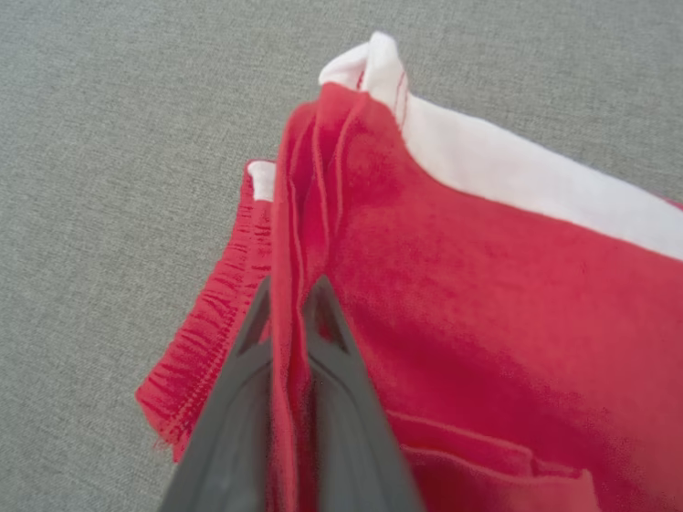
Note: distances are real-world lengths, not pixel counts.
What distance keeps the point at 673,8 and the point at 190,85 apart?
0.218 meters

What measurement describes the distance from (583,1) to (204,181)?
0.187 metres

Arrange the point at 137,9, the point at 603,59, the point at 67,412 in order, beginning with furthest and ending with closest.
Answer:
the point at 137,9, the point at 603,59, the point at 67,412

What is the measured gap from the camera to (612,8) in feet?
0.670

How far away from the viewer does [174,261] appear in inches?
6.89

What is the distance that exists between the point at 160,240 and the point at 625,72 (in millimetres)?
202

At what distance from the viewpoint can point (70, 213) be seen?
18.8cm

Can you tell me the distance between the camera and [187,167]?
190 mm

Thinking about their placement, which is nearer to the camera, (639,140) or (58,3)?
(639,140)

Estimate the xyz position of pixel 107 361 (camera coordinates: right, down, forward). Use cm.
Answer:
(-9.1, 4.1, 16.5)

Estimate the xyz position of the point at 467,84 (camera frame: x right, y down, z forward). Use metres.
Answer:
(0.052, -0.072, 0.192)

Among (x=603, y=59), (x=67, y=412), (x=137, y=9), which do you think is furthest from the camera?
(x=137, y=9)

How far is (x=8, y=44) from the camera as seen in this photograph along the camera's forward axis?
0.759 ft

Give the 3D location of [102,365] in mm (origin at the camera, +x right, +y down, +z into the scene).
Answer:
(-93, 43, 165)

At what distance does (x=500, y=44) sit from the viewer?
0.656 ft

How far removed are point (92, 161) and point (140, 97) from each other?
1.52 inches

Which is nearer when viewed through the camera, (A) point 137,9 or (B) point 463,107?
(B) point 463,107

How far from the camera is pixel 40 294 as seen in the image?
17.7cm

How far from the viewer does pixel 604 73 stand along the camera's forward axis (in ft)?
0.622

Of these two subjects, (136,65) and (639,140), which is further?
(136,65)

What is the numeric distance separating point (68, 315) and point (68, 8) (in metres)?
0.178

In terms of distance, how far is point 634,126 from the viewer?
0.178 metres
